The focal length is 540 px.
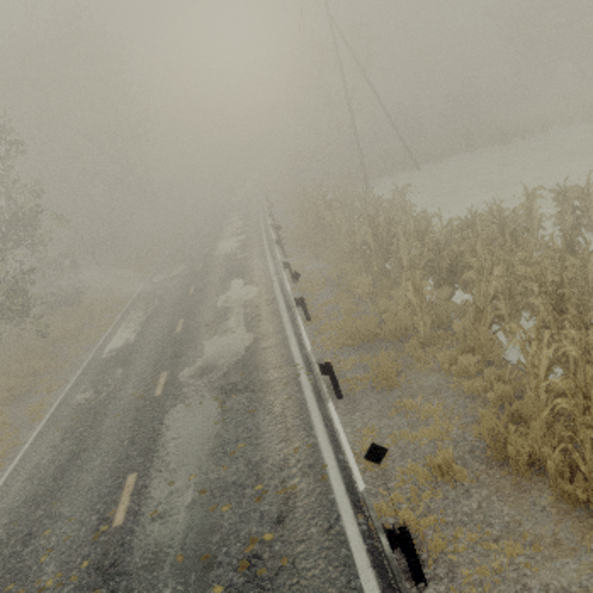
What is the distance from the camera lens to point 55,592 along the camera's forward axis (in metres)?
7.62

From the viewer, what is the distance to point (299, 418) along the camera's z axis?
33.5 feet

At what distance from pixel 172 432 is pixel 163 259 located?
27.3m

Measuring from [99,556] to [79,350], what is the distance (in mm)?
15209

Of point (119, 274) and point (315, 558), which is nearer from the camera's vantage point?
point (315, 558)

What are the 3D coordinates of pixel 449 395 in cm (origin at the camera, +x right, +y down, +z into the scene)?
(275, 180, 954)

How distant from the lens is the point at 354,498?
7.58 metres

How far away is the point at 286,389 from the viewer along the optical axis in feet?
38.0

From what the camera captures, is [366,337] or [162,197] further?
[162,197]

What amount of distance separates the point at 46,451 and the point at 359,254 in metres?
11.5

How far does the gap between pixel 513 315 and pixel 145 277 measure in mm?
26338

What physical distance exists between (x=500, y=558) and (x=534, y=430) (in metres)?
1.87

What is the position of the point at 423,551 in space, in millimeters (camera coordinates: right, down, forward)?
(1560, 3138, 6341)

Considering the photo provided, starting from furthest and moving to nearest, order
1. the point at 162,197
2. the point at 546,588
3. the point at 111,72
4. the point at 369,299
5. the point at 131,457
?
the point at 162,197 → the point at 111,72 → the point at 369,299 → the point at 131,457 → the point at 546,588

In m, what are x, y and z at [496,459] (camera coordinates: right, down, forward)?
(2.84, 2.33, 7.41)

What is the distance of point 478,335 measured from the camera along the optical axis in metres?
10.2

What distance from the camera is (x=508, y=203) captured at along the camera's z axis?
2339 cm

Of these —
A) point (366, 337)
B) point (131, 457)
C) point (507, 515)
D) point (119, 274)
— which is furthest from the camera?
point (119, 274)

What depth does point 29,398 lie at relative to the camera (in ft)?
59.6

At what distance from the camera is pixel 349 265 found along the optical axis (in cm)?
1818

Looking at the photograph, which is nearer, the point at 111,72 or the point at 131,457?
the point at 131,457
